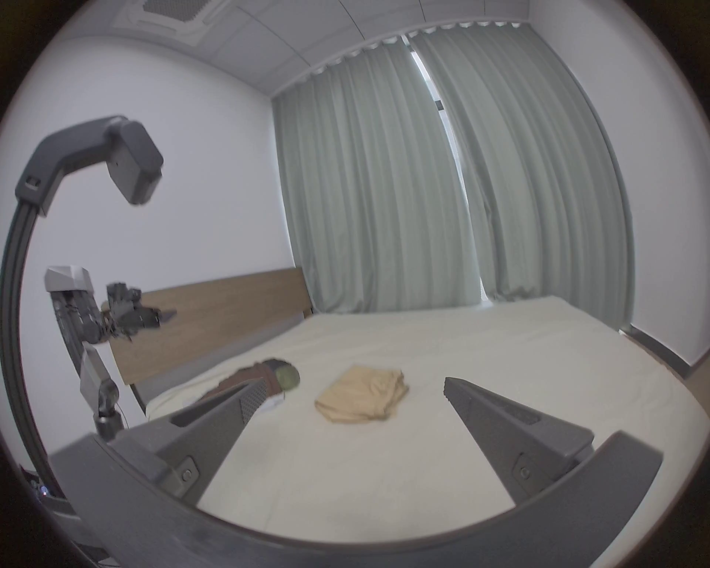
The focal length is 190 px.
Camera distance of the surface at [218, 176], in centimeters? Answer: approximately 109.6 centimeters
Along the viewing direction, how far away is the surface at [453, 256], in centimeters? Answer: approximately 123.9 centimeters
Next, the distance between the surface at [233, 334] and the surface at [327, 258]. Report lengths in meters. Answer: approximately 0.968 meters
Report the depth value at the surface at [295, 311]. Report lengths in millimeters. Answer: approximately 1582 millimeters
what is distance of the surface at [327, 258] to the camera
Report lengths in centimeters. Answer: approximately 166.3 centimeters
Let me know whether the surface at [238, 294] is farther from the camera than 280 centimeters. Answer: no
